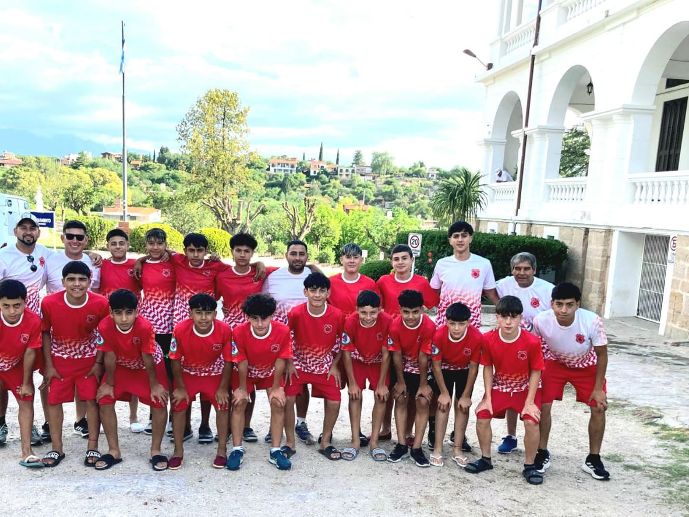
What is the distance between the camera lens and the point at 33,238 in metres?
4.69

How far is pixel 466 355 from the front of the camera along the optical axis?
4.65 metres

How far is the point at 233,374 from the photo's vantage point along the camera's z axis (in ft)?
14.6

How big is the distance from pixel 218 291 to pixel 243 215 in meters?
32.0

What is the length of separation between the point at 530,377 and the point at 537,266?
9790mm

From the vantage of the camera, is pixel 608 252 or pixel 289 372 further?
pixel 608 252

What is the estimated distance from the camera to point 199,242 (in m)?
4.93

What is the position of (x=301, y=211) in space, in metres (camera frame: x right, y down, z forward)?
(-2.76, -3.01, 35.44)

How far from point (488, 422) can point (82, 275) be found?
339 cm

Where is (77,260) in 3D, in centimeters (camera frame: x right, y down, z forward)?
(-239, 2, 486)

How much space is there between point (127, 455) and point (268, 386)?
127 cm

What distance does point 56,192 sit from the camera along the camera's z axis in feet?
164

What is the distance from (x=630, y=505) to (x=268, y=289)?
10.7 feet

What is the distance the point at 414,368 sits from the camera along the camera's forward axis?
475 centimetres

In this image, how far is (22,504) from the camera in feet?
11.6

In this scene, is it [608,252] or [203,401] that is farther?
[608,252]

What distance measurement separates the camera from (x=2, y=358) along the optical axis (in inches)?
160

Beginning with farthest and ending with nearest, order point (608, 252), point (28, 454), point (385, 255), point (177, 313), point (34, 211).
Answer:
1. point (385, 255)
2. point (34, 211)
3. point (608, 252)
4. point (177, 313)
5. point (28, 454)

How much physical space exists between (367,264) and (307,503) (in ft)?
42.9

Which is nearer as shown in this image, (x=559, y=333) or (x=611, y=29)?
(x=559, y=333)

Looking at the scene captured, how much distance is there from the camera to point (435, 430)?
4712 mm

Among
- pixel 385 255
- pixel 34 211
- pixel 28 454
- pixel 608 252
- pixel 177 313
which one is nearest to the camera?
pixel 28 454

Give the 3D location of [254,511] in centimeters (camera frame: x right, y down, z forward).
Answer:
(-60, 168, 368)
